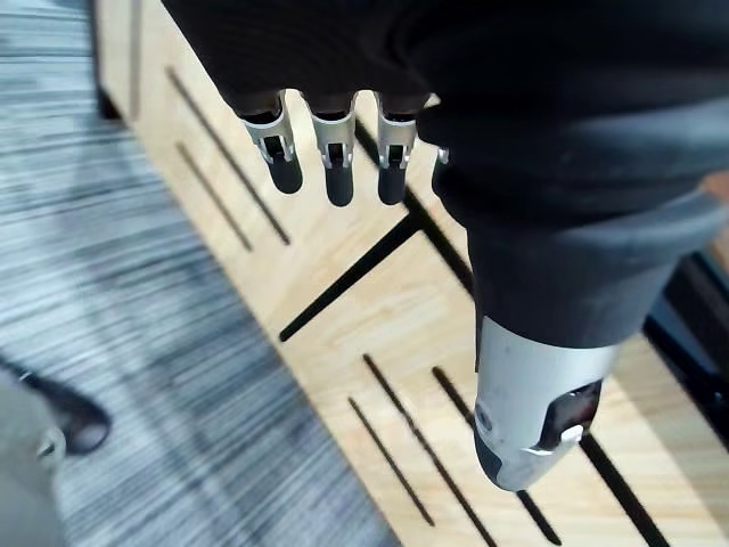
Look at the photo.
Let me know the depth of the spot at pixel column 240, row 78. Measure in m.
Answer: 0.083
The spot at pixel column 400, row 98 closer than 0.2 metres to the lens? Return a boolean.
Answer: true
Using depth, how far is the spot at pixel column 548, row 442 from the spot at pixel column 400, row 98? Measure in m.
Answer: 0.111
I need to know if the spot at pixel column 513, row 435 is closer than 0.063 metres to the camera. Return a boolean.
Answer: false
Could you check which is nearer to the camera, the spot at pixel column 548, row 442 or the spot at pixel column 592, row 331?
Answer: spot at pixel column 592, row 331
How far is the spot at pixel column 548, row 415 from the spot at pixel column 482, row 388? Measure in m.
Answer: 0.017
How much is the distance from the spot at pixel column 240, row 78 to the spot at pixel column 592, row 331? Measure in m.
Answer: 0.097
